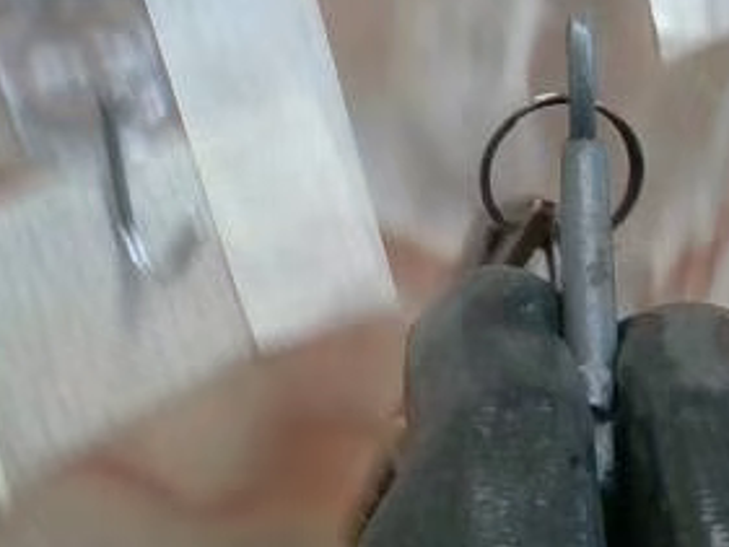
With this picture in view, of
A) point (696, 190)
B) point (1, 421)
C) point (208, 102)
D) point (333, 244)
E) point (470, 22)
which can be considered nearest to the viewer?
point (1, 421)

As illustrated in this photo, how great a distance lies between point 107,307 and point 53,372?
0.011 meters

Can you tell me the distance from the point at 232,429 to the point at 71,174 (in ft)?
0.146

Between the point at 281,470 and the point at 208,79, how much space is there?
0.198 ft

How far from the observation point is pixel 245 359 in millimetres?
160

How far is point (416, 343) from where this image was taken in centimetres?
9.4

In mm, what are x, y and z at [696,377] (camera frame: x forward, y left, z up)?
(75, -24, -8)

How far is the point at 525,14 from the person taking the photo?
0.212 metres

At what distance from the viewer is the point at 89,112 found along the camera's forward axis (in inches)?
5.44

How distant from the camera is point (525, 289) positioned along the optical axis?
0.093m

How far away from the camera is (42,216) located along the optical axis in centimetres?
13.4

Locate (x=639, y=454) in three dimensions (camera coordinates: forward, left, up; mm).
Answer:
(71, -19, -12)

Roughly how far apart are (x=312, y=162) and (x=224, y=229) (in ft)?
0.067

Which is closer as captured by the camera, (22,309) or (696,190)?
(22,309)

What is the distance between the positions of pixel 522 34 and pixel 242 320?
0.299 ft

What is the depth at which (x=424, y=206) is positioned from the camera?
0.189 metres

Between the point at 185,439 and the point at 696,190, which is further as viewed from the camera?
the point at 696,190

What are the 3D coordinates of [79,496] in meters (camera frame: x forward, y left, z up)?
(0.140, 0.036, -0.028)

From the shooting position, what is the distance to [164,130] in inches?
5.77

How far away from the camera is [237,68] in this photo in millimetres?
155

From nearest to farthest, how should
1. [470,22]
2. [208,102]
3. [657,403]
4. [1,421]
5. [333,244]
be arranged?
[657,403] < [1,421] < [208,102] < [333,244] < [470,22]

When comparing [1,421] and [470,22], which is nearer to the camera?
[1,421]
